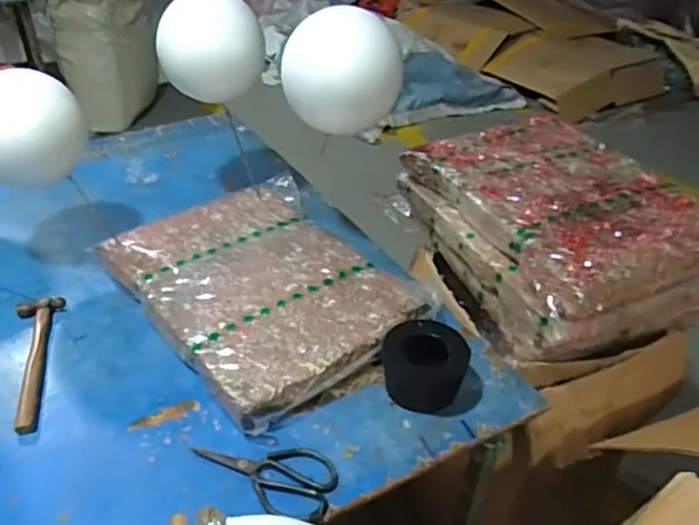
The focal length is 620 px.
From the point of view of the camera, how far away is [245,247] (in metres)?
1.108

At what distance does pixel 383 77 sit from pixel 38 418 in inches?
28.02

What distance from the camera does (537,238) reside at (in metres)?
1.015

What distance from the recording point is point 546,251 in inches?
38.62

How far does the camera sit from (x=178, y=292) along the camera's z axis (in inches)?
39.35

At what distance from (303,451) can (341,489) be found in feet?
0.232

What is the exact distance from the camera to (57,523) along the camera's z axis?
28.37 inches

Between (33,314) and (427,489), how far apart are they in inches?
34.23

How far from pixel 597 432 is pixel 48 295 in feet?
3.223

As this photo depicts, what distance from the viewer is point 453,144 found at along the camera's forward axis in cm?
130.4

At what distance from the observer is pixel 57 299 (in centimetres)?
103.5

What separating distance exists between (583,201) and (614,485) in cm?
66.2

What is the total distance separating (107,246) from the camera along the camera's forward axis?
43.77 inches

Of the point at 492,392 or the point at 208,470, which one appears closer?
the point at 208,470

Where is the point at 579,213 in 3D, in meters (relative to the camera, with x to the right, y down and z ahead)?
(0.390, -0.084, 1.081)

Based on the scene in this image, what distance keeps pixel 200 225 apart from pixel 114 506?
0.567 m

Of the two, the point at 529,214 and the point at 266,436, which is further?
the point at 529,214

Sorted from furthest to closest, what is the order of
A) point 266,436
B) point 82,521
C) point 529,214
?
1. point 529,214
2. point 266,436
3. point 82,521

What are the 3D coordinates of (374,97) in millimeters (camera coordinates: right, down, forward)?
(40, -262, 990)

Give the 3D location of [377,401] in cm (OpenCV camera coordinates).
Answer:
(3.9, 19.8, 89.0)

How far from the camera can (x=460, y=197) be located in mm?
1164

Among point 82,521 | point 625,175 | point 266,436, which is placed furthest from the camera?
point 625,175

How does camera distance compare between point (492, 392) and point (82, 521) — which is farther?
point (492, 392)
